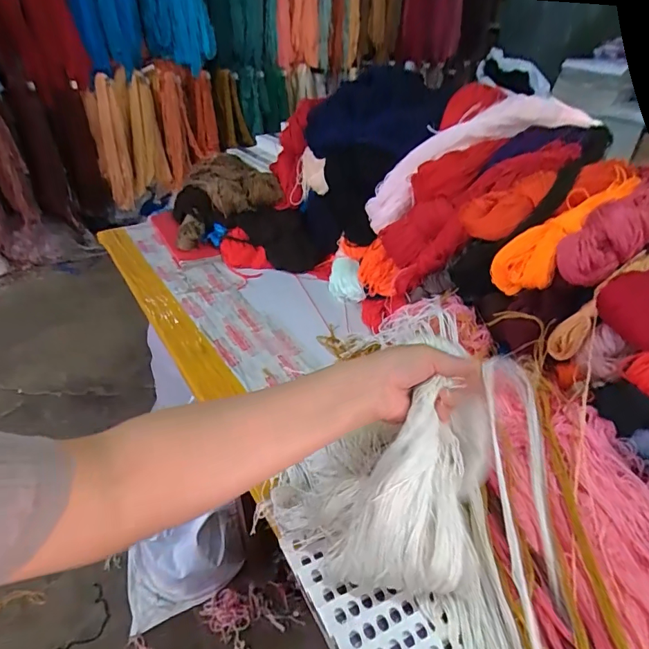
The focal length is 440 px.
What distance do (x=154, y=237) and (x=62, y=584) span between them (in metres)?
0.808

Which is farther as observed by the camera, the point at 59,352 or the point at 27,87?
the point at 27,87

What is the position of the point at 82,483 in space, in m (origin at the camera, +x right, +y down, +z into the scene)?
(-0.174, 0.114, 0.319)

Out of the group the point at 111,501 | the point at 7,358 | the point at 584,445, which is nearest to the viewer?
the point at 111,501

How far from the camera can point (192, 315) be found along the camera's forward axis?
797 millimetres

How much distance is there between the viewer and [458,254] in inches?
26.09

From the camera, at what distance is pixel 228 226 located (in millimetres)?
986

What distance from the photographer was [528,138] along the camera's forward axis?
2.237ft

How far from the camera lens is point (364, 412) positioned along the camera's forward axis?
0.390m

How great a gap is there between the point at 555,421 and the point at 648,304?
0.158 metres

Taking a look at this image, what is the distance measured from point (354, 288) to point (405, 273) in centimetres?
14.5

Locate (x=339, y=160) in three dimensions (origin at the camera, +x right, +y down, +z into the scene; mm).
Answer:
(29, -318, 858)

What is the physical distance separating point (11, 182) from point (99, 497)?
2.297m

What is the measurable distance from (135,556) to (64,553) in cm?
85.6

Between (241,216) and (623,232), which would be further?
(241,216)

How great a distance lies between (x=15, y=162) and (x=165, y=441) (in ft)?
7.403

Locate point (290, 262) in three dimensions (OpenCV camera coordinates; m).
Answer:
(-0.073, -0.134, 0.959)

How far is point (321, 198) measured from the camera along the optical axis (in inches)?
35.92

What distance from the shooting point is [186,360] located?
0.693 meters

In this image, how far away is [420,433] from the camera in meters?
0.384

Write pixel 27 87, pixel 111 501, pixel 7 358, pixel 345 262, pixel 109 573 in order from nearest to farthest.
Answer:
pixel 111 501
pixel 345 262
pixel 109 573
pixel 7 358
pixel 27 87

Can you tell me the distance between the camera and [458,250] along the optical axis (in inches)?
26.19
